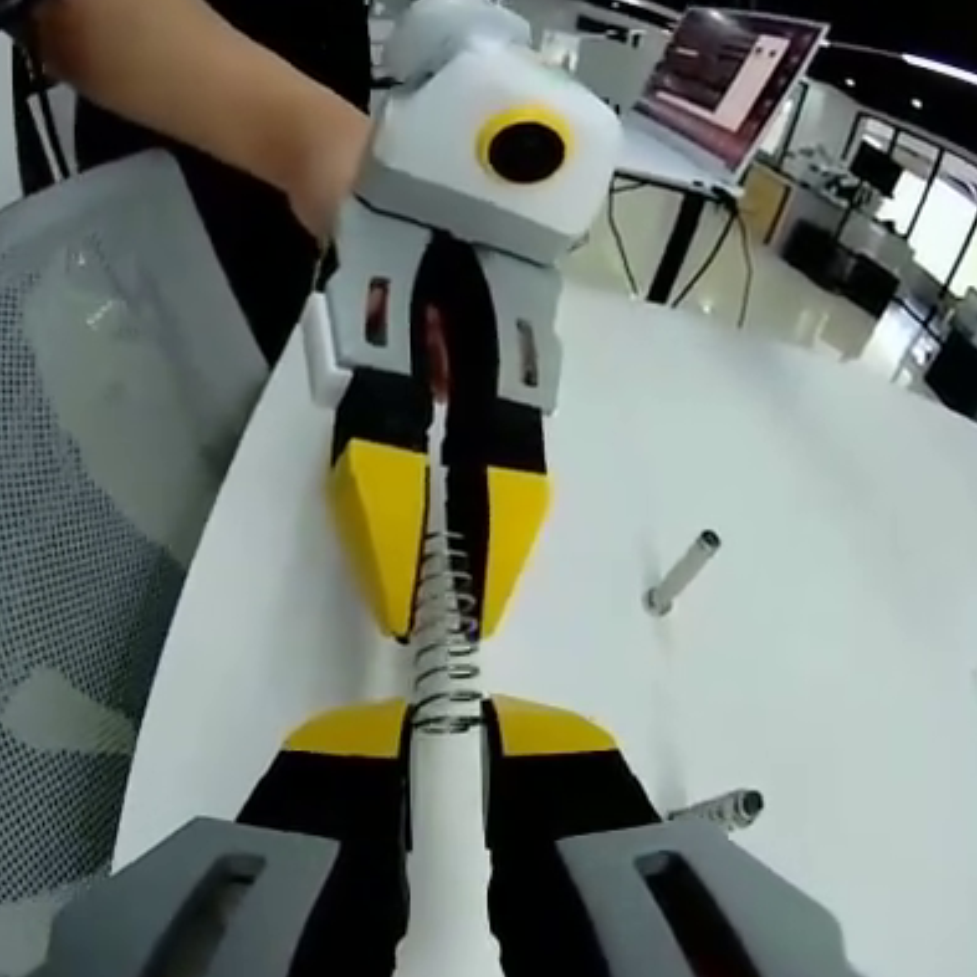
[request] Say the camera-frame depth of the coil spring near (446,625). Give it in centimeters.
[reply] 13
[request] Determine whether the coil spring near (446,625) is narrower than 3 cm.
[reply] yes
